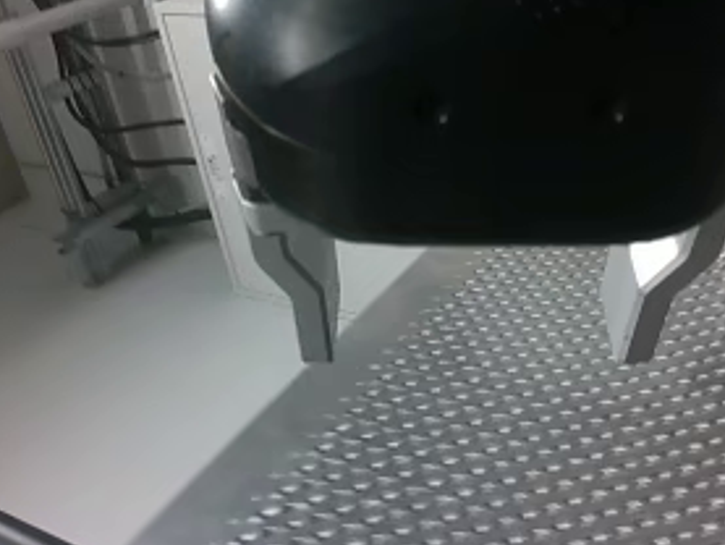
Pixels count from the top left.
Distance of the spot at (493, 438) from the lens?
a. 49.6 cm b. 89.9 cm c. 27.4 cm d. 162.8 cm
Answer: a.
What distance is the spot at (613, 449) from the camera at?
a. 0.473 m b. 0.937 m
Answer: a.
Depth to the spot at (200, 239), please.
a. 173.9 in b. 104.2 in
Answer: b.
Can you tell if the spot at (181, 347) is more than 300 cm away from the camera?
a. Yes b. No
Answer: b.
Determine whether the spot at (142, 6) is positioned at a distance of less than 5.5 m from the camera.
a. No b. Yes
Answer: b.
